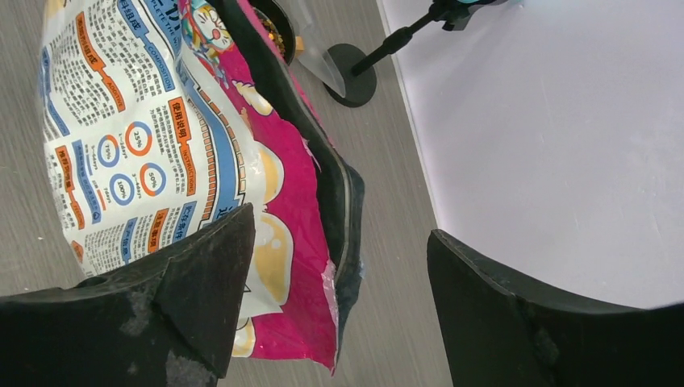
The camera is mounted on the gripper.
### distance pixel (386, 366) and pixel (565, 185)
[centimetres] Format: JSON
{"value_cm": 40.0}

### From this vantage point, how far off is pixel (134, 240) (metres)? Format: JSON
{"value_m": 0.242}

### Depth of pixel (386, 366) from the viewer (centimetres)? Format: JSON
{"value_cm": 57.5}

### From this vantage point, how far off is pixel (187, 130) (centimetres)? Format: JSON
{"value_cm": 23.9}

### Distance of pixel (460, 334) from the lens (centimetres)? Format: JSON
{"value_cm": 10.9}

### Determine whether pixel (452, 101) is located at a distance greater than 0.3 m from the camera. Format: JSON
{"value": true}

